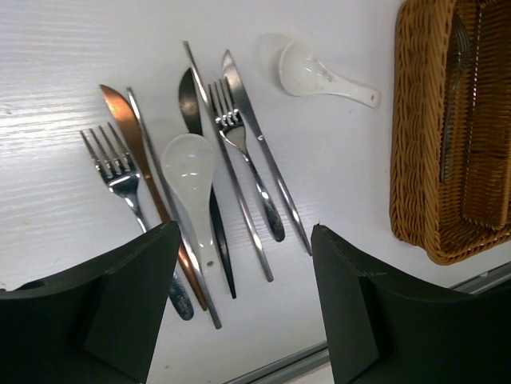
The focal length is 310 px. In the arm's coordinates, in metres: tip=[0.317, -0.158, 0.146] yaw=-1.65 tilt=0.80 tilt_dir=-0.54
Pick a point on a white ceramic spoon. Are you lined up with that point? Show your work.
White ceramic spoon: at (187, 158)
Spot straight below the gripper: (186, 189)
Offset right in the image ≈ -0.001 m
Offset up in the image ≈ 0.026 m
Image right, in the arm's axes = (cos(yaw), sin(yaw)) = (cos(-1.65), sin(-1.65)) = (-0.079, -0.997)
Image up, in the arm's axes = (-sin(yaw), cos(yaw)) = (0.997, -0.079)
Move = offset right * image right + offset up * image up = -0.001 * (-0.079, -0.997) + 0.026 * (0.997, -0.079) = (0.026, -0.001) m
New position = tip + move = (0.317, -0.158) + (0.026, -0.001) = (0.343, -0.159) m
Distance to move = sqrt(0.026^2 + (-0.001)^2) = 0.026 m
Lined up (within 0.02 m)? 0.026 >= 0.02, so no
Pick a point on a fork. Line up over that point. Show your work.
Fork: at (120, 174)
Spot straight below the gripper: (186, 189)
Offset right in the image ≈ -0.050 m
Offset up in the image ≈ 0.014 m
Image right, in the arm's axes = (cos(yaw), sin(yaw)) = (cos(-1.65), sin(-1.65)) = (-0.079, -0.997)
Image up, in the arm's axes = (-sin(yaw), cos(yaw)) = (0.997, -0.079)
Move = offset right * image right + offset up * image up = -0.050 * (-0.079, -0.997) + 0.014 * (0.997, -0.079) = (0.018, 0.049) m
New position = tip + move = (0.317, -0.158) + (0.018, 0.049) = (0.335, -0.109) m
Distance to move = sqrt(0.018^2 + 0.049^2) = 0.052 m
Lined up before the move (within 0.02 m)? 0.052 >= 0.02, so no
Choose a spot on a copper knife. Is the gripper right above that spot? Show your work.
Copper knife: at (121, 111)
Spot straight below the gripper: (186, 189)
Offset right in the image ≈ -0.046 m
Offset up in the image ≈ 0.062 m
Image right, in the arm's axes = (cos(yaw), sin(yaw)) = (cos(-1.65), sin(-1.65)) = (-0.079, -0.997)
Image up, in the arm's axes = (-sin(yaw), cos(yaw)) = (0.997, -0.079)
Move = offset right * image right + offset up * image up = -0.046 * (-0.079, -0.997) + 0.062 * (0.997, -0.079) = (0.065, 0.041) m
New position = tip + move = (0.317, -0.158) + (0.065, 0.041) = (0.382, -0.117) m
Distance to move = sqrt(0.065^2 + 0.041^2) = 0.077 m
Lined up (within 0.02 m)? 0.077 >= 0.02, so no
